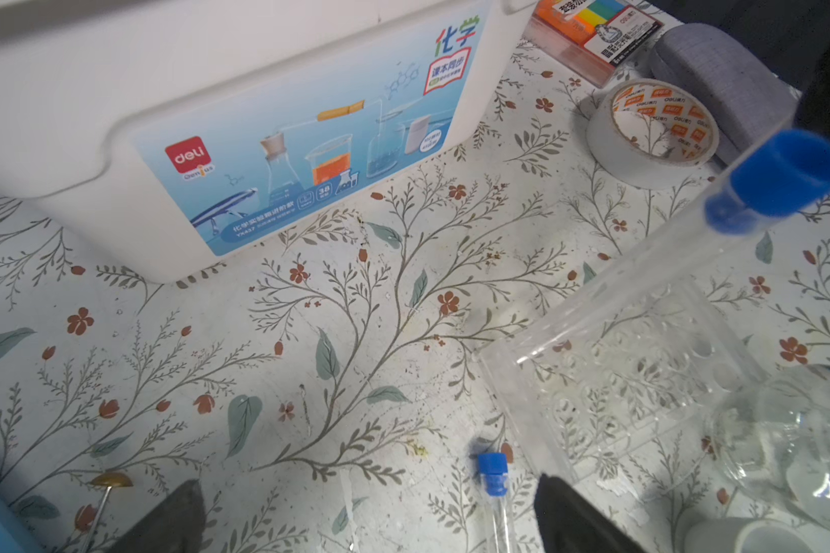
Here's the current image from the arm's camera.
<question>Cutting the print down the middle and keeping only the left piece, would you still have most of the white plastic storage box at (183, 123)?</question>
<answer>yes</answer>
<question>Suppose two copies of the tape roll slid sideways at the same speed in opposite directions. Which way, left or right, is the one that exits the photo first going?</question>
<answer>right</answer>
